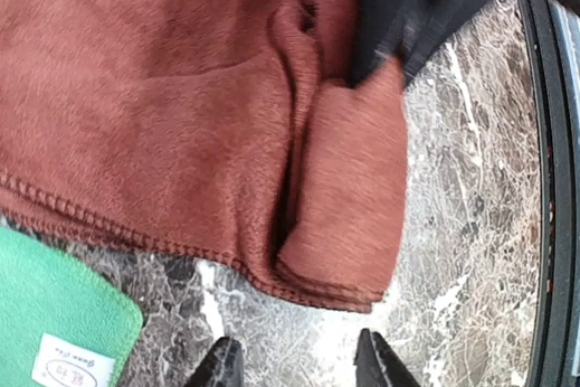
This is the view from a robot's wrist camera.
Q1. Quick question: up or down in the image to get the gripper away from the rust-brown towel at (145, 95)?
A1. down

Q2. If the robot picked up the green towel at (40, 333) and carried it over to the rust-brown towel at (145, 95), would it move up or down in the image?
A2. up

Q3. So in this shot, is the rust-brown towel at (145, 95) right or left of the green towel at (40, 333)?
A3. right

